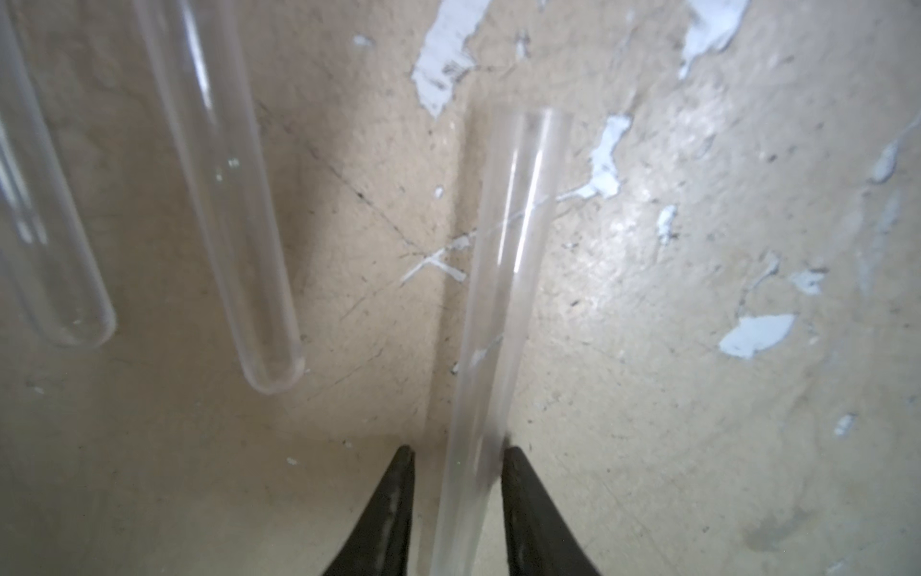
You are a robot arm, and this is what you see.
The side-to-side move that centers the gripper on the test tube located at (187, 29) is 0.054 m left.
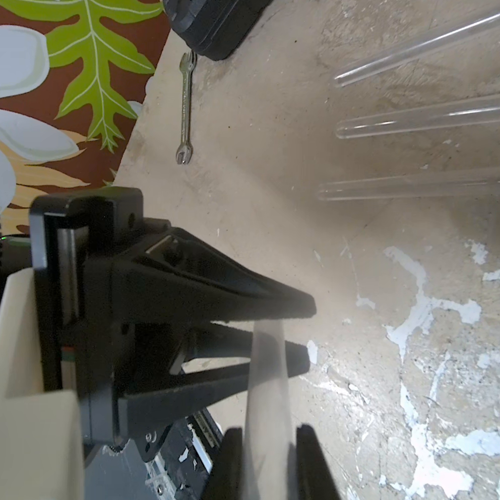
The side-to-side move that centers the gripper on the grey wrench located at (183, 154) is 0.107 m left.
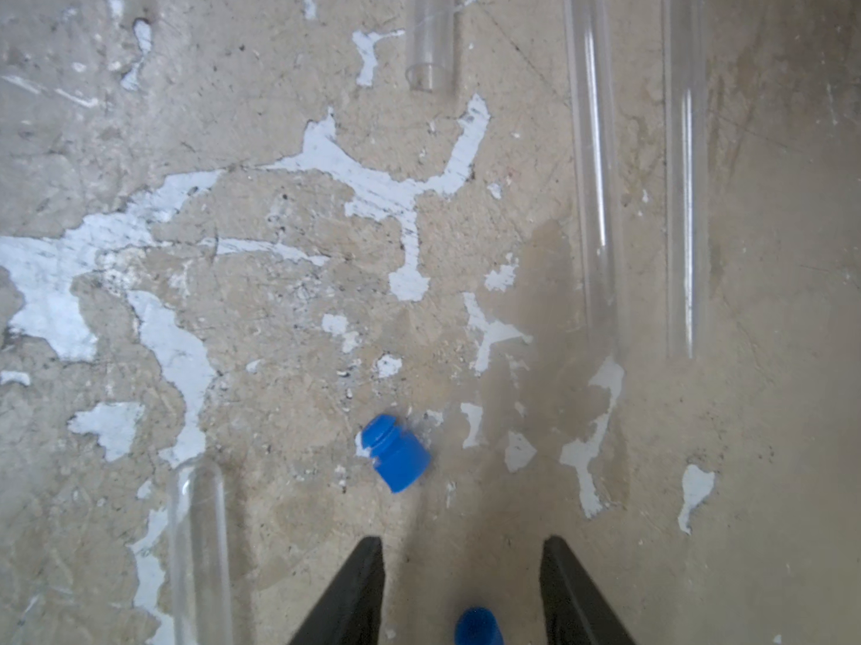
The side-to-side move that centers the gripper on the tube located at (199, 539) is 0.076 m left.
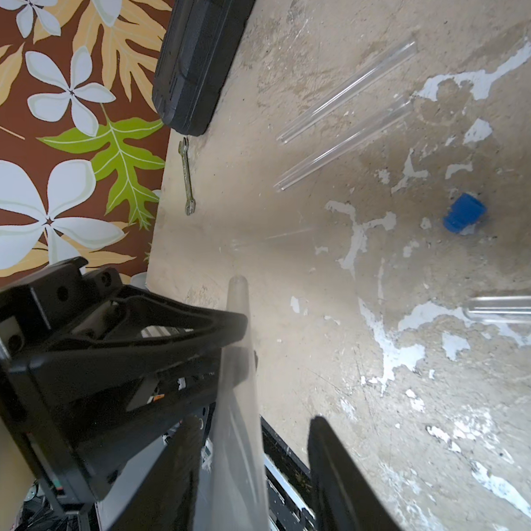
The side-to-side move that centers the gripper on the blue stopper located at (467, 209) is 0.130 m right.
